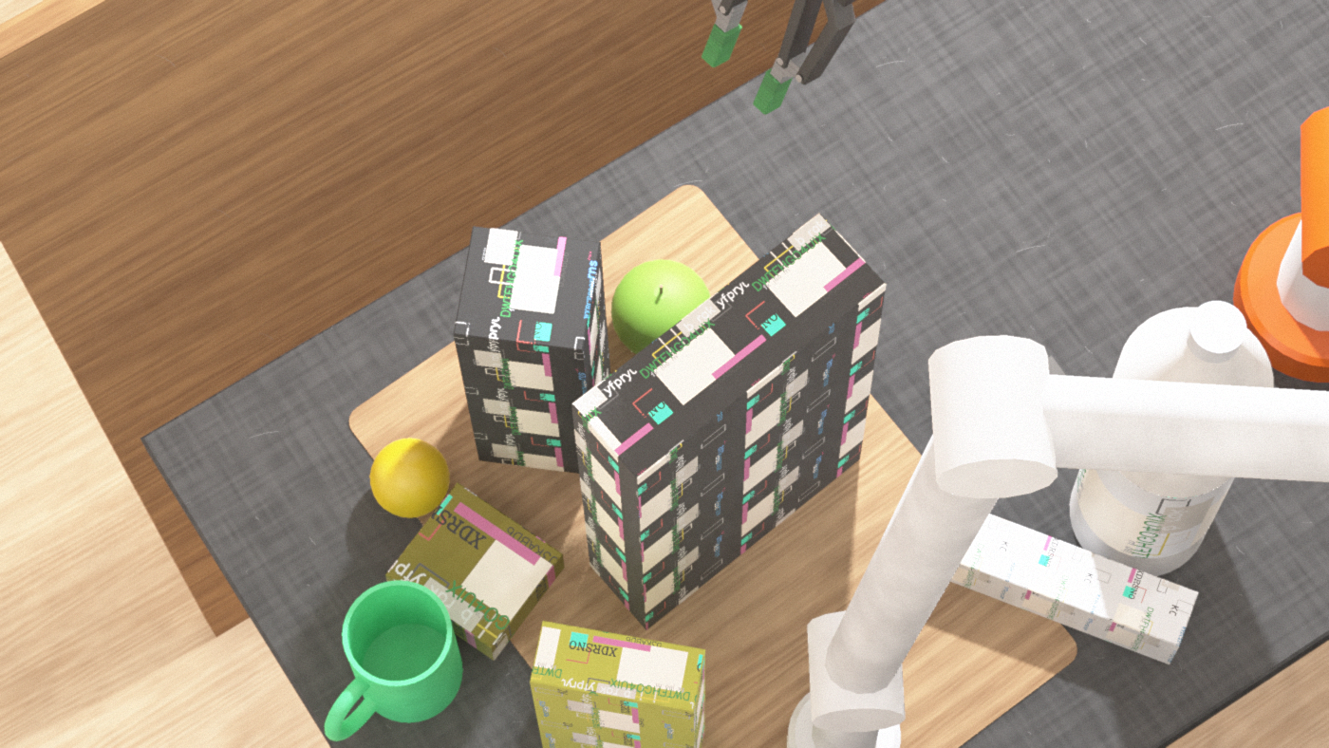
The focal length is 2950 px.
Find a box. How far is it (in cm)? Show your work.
Pixel: (616, 690)
Edges: (531, 684), (704, 684)
Apparent span = 704 − 531 = 173 px
Physical span ≈ 9.8 cm
Depth = focal length × physical span ÷ apparent span = 2950 × 9.8 ÷ 173 = 167.1 cm
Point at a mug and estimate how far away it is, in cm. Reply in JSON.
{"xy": [397, 658], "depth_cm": 185.0}
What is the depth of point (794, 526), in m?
1.882
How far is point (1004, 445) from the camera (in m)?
1.258
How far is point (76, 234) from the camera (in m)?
1.970
